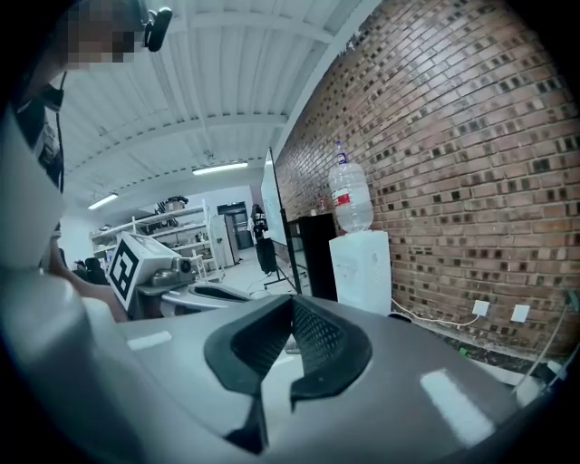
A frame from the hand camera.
pixel <178, 236> distance to camera: 2.9 m
depth at pixel <261, 271>: 3.2 m
distance between pixel <215, 202> and pixel <262, 262>: 2.4 m
pixel <236, 246> depth value: 4.6 m
distance camera to pixel <262, 262>: 2.8 m
pixel <217, 183> depth (from camera): 3.3 m
